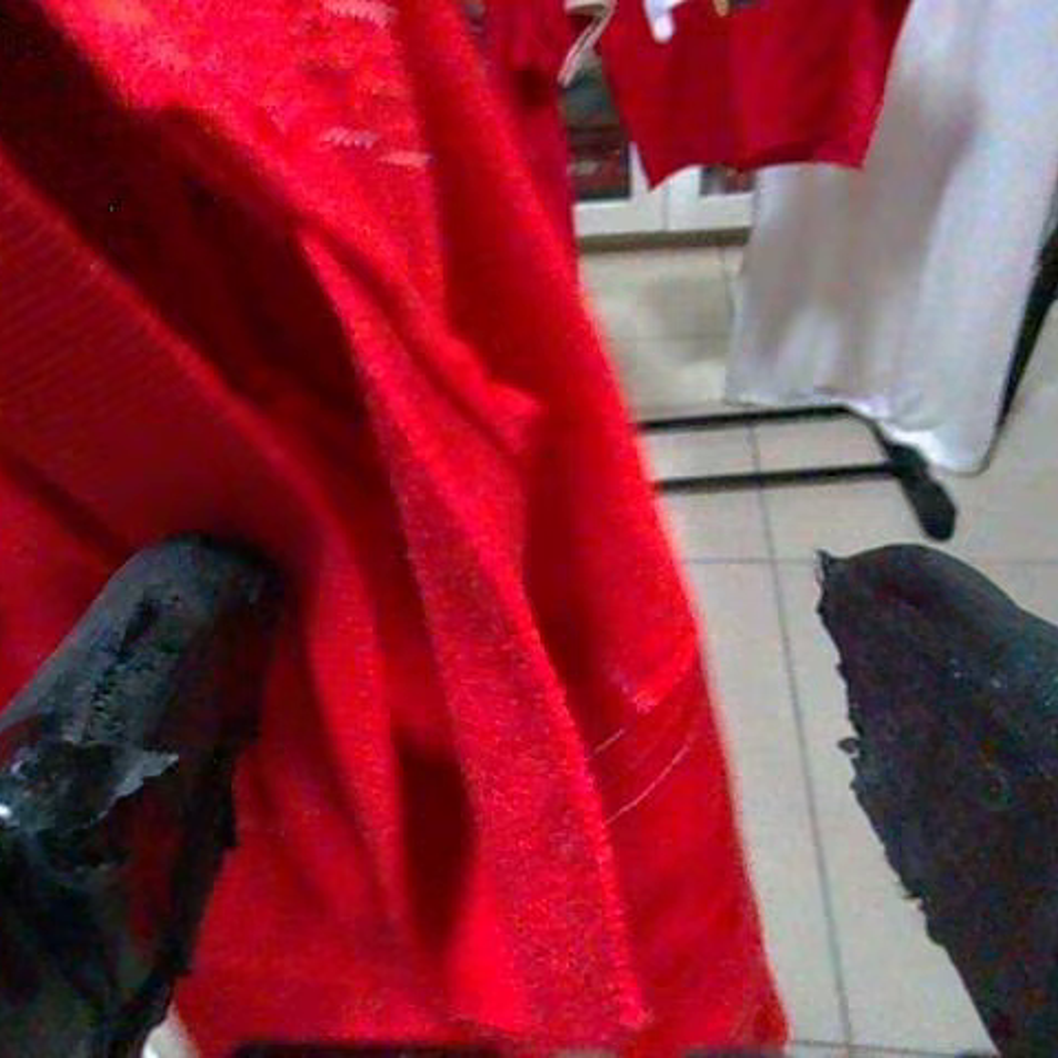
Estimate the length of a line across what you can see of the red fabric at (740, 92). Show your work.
Physical size ≈ 25.6 cm
Opposite edges: (613, 92), (880, 92)
Size in the image = 880 - 613 = 267 px
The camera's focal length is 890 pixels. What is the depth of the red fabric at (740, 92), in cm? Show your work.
Distance from the camera = focal length · physical size / size in the image = 890 · 25.6 / 267 = 85.3 cm
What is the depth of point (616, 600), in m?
0.116
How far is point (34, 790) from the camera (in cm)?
5.9
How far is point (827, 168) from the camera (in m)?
0.924
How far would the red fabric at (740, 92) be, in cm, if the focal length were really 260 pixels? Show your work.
Distance from the camera = focal length · physical size / size in the image = 260 · 25.6 / 267 = 24.9 cm
